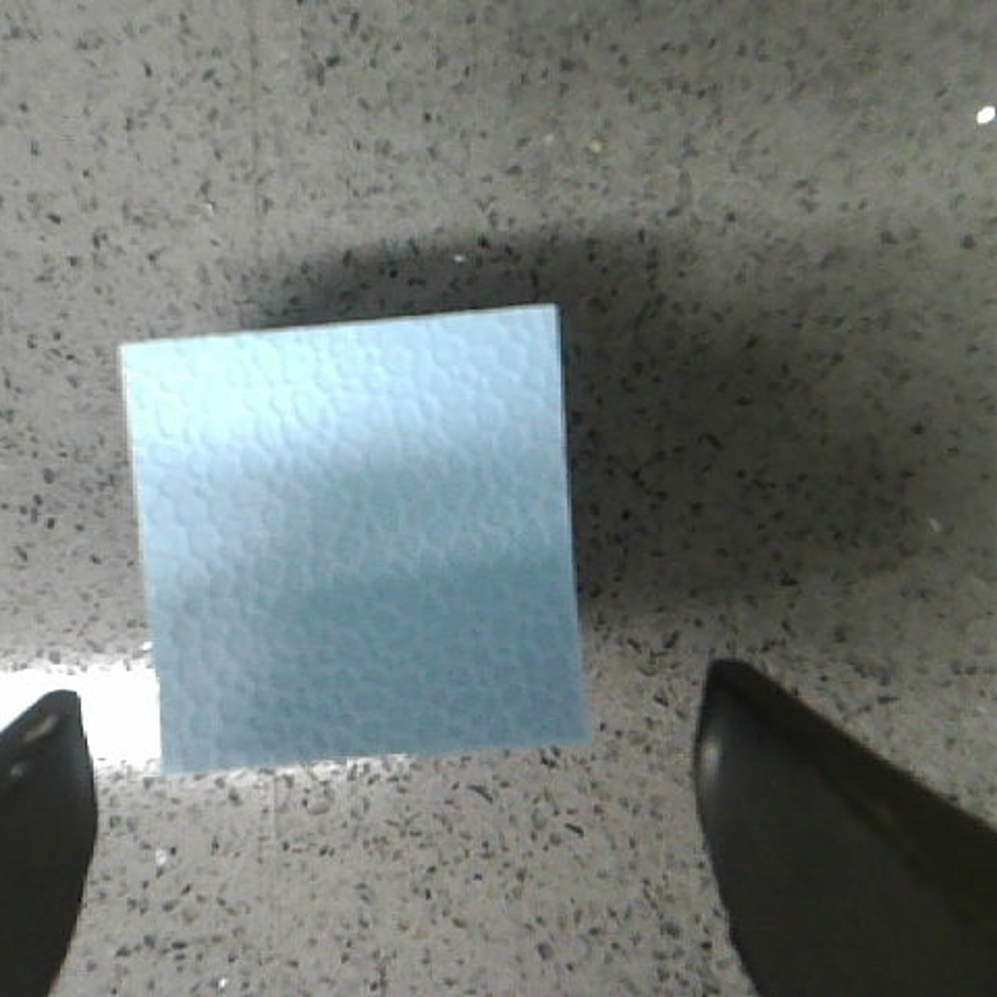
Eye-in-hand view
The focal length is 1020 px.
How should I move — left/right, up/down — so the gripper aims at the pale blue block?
About 0.3 in to the left and 0.5 in up.
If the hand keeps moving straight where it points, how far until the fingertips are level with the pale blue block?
1.3 in more.
